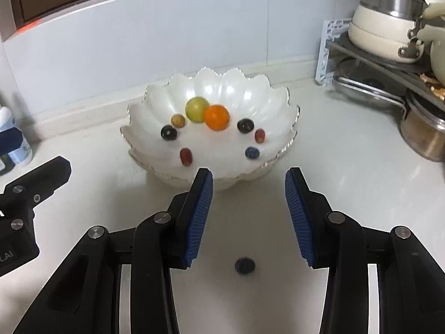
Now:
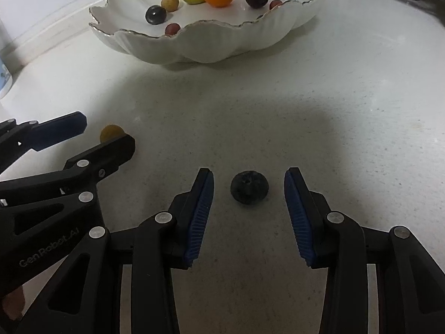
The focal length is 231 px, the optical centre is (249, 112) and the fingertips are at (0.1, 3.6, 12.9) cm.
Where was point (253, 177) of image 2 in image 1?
[247, 261]
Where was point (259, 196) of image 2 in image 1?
[250, 271]
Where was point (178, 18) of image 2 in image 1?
[185, 137]
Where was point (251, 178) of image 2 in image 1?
[246, 261]
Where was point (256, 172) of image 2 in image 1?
[249, 258]
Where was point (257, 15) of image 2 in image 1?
[246, 143]
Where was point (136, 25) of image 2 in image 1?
[154, 139]
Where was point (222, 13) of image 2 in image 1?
[219, 138]
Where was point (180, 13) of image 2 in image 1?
[186, 131]
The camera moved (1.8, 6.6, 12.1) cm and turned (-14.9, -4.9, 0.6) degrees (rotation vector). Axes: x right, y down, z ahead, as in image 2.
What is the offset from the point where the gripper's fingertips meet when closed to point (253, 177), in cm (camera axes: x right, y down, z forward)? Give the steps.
Match in image 1: (247, 261)
Lens distortion: significant, but it mostly cancels in the depth
Without the rotation = (247, 261) rotated by (14.9, 4.9, -0.6) degrees = (267, 187)
Shift in x = 267 - 253 = 14 px
Pixels from centre = 267 - 249 = 18 px
Depth = (focal length × move right - pixels from centre × move ahead) / shift = (231 × 1.8 - 18 × 12.1) / 14 = (415.8 - 217.8) / 14 = 198 / 14 = 14.1 cm
Right of the camera = (x - centre x) × depth / focal length = (253 - 249) × 14.1 / 231 = 0.2 cm
Down from the camera = (y - centre y) × depth / focal length = (177 - 112) × 14.1 / 231 = 4.0 cm
From the fingertips = (right, down, depth) - fingertips = (0.2, 4.0, 14.1) - (0.1, 3.6, 12.9) = (0.1, 0.4, 1.2) cm
Between the fingers? maybe
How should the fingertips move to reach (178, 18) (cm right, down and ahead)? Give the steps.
Match in image 1: (185, 137)
Lens distortion: too large to triangulate
Estimated depth ≈ 28.1 cm
Right of the camera ≈ -9.5 cm
Down from the camera ≈ -12.5 cm
From the fingertips = (right, down, depth) - fingertips = (-9.5, -12.5, 28.1) - (0.1, 3.6, 12.9) = (-9.6, -16.1, 15.2) cm
Between the fingers? no
